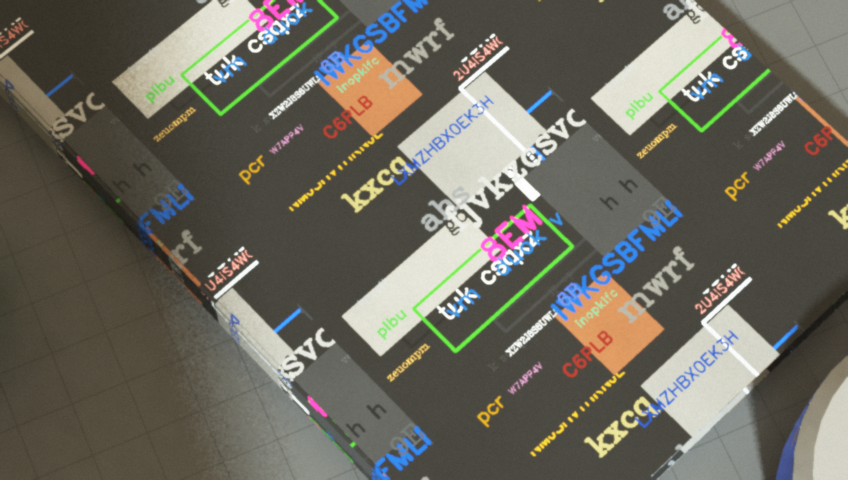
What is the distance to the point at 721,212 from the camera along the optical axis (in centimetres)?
56.4

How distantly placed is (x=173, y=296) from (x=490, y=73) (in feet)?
0.332

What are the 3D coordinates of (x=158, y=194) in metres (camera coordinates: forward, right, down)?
(0.562, -0.068, -0.012)

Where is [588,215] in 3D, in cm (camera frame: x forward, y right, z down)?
(56.3, 4.2, -0.6)

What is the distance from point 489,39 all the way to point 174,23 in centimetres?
8.3

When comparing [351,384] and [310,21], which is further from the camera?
[310,21]

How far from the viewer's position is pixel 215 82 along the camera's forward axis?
1.884ft

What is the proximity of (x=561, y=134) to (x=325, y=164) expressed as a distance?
6.2 cm

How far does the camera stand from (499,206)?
0.563 meters

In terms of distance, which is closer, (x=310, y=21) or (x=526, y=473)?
(x=526, y=473)

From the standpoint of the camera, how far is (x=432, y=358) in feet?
1.798

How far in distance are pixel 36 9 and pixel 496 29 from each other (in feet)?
0.399

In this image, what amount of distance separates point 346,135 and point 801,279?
0.122 m

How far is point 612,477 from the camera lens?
538mm

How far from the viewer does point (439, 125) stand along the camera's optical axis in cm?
57.1

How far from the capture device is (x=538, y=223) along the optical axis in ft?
1.843

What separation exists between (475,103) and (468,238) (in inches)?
1.49

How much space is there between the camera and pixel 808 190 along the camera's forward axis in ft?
1.859

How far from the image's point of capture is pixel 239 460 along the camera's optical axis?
1.817ft

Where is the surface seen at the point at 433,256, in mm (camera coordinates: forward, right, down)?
(558, 2, 4)

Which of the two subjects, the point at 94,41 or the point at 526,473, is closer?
the point at 526,473
